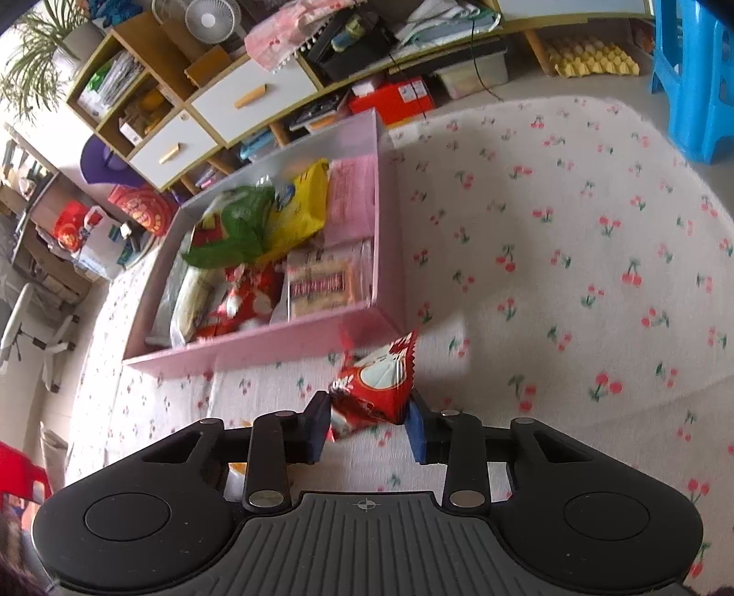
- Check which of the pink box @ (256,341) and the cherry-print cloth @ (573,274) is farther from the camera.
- the pink box
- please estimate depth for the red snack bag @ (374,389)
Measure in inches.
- 4.6in
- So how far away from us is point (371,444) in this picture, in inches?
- 6.8in
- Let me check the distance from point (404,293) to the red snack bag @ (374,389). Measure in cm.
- 10.1cm
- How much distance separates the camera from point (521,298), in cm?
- 17.2cm
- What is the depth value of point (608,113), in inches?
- 7.7in
